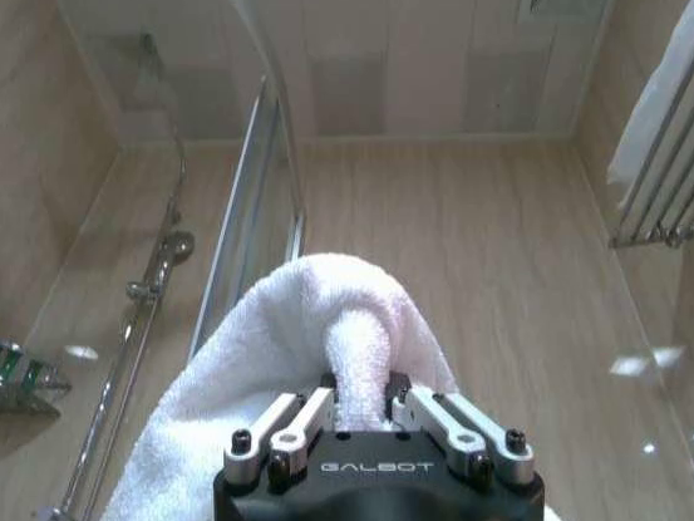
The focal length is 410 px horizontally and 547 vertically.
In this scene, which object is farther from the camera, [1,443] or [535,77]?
[535,77]

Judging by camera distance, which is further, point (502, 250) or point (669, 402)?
point (502, 250)

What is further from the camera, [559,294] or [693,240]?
[559,294]

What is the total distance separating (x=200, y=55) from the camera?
1.569 meters

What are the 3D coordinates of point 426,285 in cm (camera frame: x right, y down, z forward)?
(26.6, 6.3, 138.7)

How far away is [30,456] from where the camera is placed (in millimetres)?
1146

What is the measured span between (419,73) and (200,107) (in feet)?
2.976

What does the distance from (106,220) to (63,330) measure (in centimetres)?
38.4

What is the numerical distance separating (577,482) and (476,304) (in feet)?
1.511

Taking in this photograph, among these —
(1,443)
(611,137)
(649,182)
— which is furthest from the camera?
(611,137)

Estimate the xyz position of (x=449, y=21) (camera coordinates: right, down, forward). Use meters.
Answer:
(0.374, -0.651, 1.481)

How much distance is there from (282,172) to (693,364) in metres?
1.231

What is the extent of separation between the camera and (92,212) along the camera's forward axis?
1.621 metres

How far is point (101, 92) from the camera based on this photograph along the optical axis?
1.658m

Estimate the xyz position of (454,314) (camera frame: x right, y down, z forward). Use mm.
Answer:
(347, 130, 1323)

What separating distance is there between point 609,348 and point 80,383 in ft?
5.286

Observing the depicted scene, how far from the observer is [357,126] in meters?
1.739

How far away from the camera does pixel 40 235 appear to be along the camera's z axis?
1396mm

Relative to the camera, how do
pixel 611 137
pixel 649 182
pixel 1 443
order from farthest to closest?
1. pixel 611 137
2. pixel 1 443
3. pixel 649 182

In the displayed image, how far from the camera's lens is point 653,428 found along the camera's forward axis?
1107 millimetres

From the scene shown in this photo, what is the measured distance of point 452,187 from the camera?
5.308ft

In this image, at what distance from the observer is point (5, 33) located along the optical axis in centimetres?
127.1

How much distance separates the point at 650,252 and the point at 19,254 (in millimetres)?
1974
